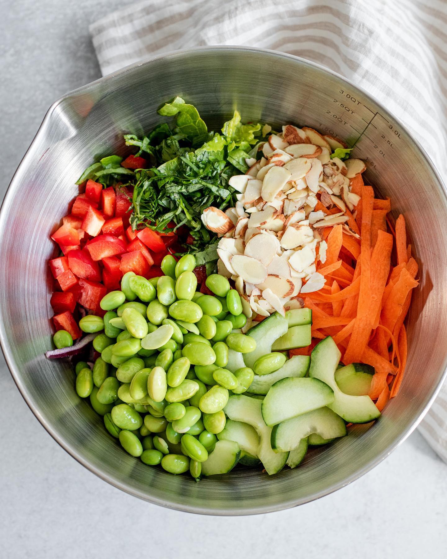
point-to-point distance the sliced almond seen at (274, 182)–the cucumber slice with green skin seen at (341, 399) (cm): 11.3
the diced red bell pepper seen at (105, 246) - width (cm): 1.1
length of the cucumber slice with green skin seen at (341, 399) (cm): 4.3
width of the sliced almond seen at (274, 182) in scene (cm): 1.1
the cucumber slice with green skin seen at (341, 399) camera distance (cm): 31.1
the diced red bell pepper seen at (105, 246) camera depth (cm): 33.2
the diced red bell pepper seen at (105, 246) measured length (cm): 2.0
